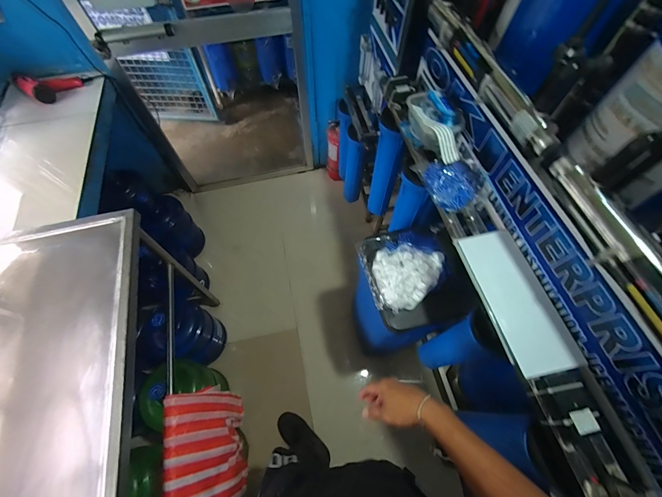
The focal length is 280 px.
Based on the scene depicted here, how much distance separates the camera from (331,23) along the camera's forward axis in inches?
52.11

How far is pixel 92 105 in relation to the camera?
117.1 cm

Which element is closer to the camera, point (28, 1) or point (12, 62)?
point (28, 1)

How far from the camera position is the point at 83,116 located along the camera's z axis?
1.20m

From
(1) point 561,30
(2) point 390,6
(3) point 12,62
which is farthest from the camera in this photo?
(3) point 12,62

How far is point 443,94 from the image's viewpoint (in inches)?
31.85

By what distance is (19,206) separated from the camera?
1147mm

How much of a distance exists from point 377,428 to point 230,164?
208.7cm

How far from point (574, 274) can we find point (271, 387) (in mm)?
1414

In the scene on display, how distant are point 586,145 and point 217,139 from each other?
2309 millimetres

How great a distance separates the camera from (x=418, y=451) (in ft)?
3.69

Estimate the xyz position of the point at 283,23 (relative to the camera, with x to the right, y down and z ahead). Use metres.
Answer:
(-0.212, -1.000, 1.261)

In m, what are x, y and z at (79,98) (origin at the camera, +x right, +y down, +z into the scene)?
(-1.059, -0.630, 1.197)

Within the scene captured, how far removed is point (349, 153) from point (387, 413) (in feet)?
4.10

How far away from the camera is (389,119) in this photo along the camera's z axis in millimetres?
955

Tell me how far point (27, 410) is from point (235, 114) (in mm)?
2331

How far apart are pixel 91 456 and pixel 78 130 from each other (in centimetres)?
125.9

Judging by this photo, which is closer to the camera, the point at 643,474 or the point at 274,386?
the point at 643,474

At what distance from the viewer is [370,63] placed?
4.175 ft

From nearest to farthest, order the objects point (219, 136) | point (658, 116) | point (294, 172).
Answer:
point (658, 116), point (294, 172), point (219, 136)

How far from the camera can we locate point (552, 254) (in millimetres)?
573

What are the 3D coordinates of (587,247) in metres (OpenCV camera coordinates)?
(0.445, -0.002, 0.493)

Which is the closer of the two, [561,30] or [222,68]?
[561,30]
